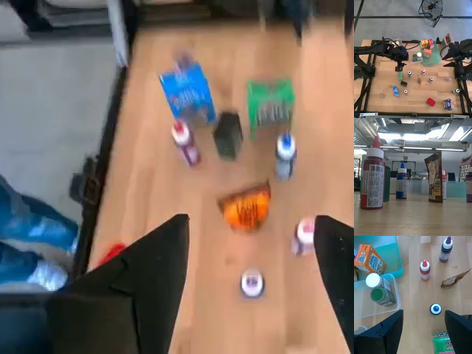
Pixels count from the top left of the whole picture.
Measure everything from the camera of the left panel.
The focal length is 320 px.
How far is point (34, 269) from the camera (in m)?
1.256
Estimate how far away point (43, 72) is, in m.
1.909
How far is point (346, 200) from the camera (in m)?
0.537
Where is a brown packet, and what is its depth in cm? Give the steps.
Location: (246, 208)
Edges: (224, 219), (270, 203)
Span in pixels = √((270 - 224)² + (219 - 203)²) = 49 px
True span ≈ 7.3 cm
Depth = focal length × true span / span in pixels = 320 × 7.3 / 49 = 47.7 cm
